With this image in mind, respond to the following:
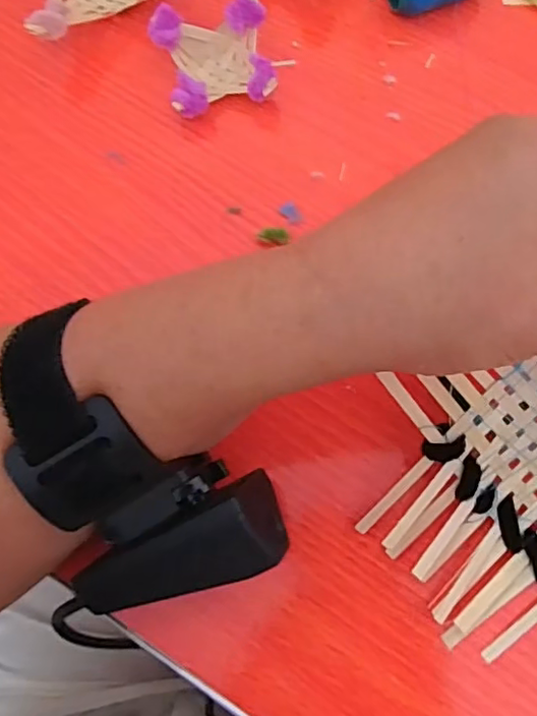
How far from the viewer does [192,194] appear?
29.4cm

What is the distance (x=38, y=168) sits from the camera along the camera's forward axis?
308mm

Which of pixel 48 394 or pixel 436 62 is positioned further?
pixel 436 62

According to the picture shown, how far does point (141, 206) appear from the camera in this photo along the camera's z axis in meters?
0.296

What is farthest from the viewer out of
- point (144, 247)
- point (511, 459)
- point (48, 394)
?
point (144, 247)

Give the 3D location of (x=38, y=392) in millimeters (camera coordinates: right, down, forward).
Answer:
(-65, 9, 179)

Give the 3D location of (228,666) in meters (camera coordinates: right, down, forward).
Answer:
(-0.014, 0.115, 0.234)

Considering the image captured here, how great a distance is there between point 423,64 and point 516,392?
191mm

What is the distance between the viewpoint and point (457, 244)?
0.490 feet

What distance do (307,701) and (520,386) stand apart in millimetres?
140

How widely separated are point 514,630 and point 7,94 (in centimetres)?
35.4

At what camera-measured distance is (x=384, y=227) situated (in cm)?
15.6

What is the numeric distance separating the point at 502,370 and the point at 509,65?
189 millimetres

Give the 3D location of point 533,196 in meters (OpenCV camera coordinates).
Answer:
(0.072, -0.044, 0.152)

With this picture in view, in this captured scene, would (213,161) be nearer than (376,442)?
No

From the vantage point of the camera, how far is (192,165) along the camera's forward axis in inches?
11.80

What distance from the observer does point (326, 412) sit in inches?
10.17

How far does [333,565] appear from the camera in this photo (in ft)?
0.788

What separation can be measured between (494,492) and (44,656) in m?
0.340

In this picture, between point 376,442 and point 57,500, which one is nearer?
point 57,500

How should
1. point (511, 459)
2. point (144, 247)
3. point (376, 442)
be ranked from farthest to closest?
point (144, 247) → point (376, 442) → point (511, 459)

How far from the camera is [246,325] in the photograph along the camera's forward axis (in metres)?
0.161

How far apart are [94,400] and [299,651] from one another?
0.129m
